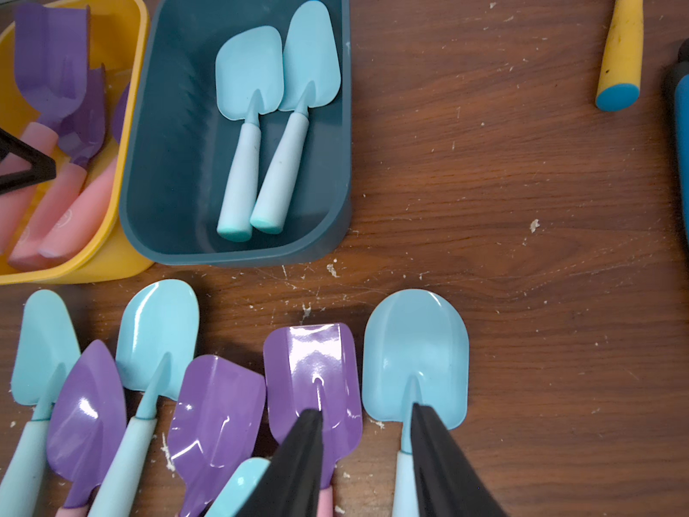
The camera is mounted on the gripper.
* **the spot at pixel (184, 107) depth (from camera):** 26.8 centimetres
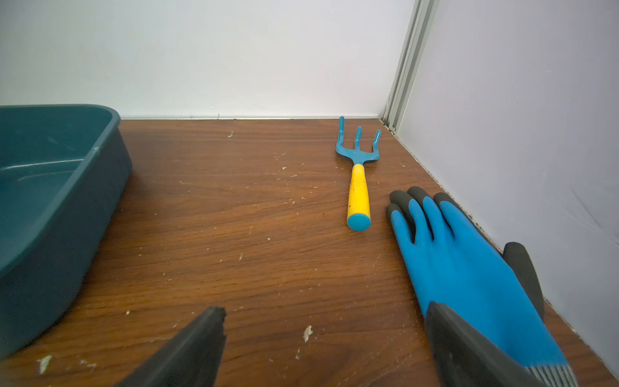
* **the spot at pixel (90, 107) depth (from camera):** 24.1 centimetres
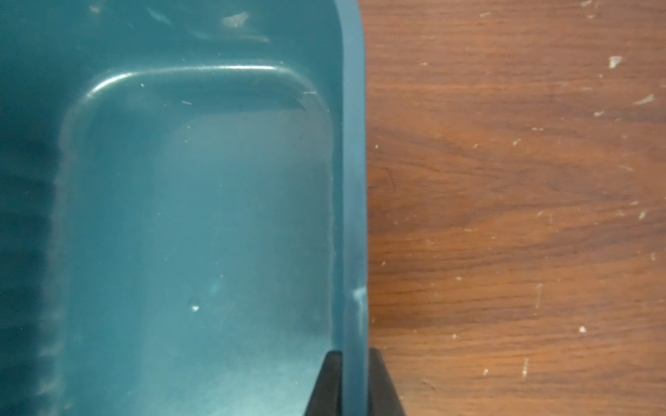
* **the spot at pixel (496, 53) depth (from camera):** 13.6 centimetres
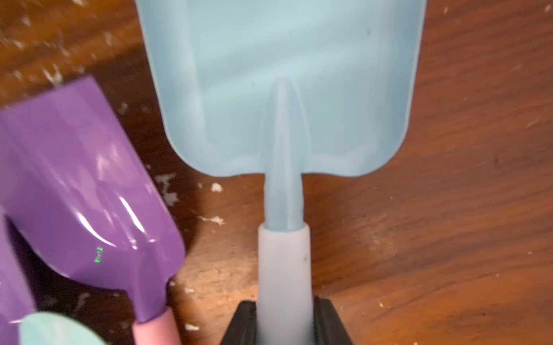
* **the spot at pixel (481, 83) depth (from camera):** 10.4 centimetres
